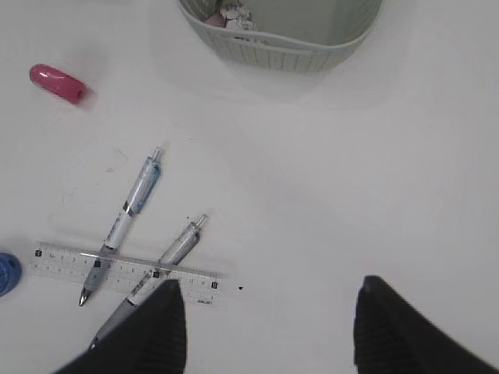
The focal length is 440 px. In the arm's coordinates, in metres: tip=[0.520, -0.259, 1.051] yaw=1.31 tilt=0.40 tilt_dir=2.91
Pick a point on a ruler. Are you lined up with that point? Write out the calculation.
Ruler: pixel (56, 262)
Where the gripper would land: (266, 218)
Offset right in the image ≈ -0.177 m
Offset up in the image ≈ -0.036 m
Image right, in the arm's axes = (cos(yaw), sin(yaw)) = (cos(1.31), sin(1.31)) = (0.258, 0.966)
Image up, in the arm's axes = (-sin(yaw), cos(yaw)) = (-0.966, 0.258)
Move = offset right × image right + offset up × image up = -0.177 × (0.258, 0.966) + (-0.036) × (-0.966, 0.258) = (-0.011, -0.180) m
New position = tip + move = (0.520, -0.259) + (-0.011, -0.180) = (0.509, -0.439) m
Distance to move = √((-0.011)² + (-0.180)²) = 0.180 m
Lined up (within 0.02 m)? 0.180 ≥ 0.02, so no
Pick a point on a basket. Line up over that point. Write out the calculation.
Basket: pixel (323, 24)
Where the gripper would land: (266, 218)
Offset right in the image ≈ 0.052 m
Offset up in the image ≈ 0.174 m
Image right, in the arm's axes = (cos(yaw), sin(yaw)) = (cos(1.31), sin(1.31)) = (0.258, 0.966)
Image up, in the arm's axes = (-sin(yaw), cos(yaw)) = (-0.966, 0.258)
Move = offset right × image right + offset up × image up = 0.052 × (0.258, 0.966) + 0.174 × (-0.966, 0.258) = (-0.155, 0.095) m
New position = tip + move = (0.520, -0.259) + (-0.155, 0.095) = (0.365, -0.164) m
Distance to move = √((-0.155)² + 0.095²) = 0.182 m
Lined up before moving (within 0.02 m)? 0.182 ≥ 0.02, so no
